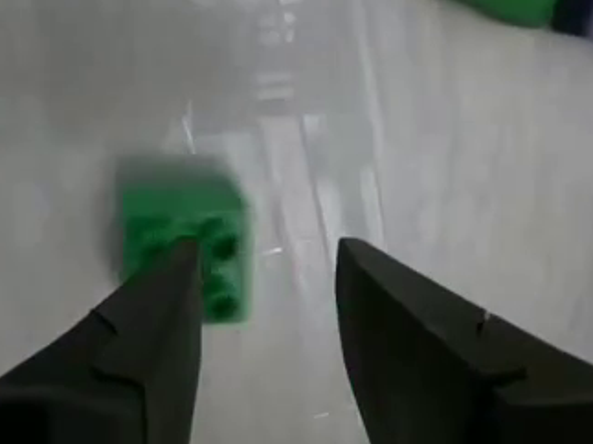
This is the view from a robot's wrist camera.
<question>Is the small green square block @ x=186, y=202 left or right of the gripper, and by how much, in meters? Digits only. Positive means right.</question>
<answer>-0.017</answer>
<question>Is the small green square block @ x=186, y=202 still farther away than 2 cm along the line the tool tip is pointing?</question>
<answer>yep</answer>
